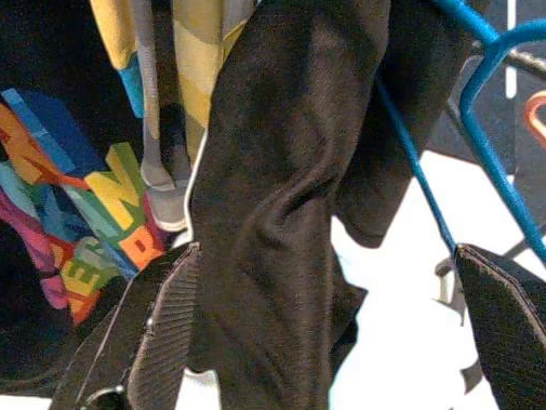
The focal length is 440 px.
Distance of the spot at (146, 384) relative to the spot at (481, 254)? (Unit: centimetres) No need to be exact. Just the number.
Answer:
8
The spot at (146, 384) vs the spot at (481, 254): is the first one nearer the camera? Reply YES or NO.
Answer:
YES.
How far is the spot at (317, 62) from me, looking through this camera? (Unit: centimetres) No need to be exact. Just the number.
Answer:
13
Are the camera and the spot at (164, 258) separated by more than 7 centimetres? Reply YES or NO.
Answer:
YES.
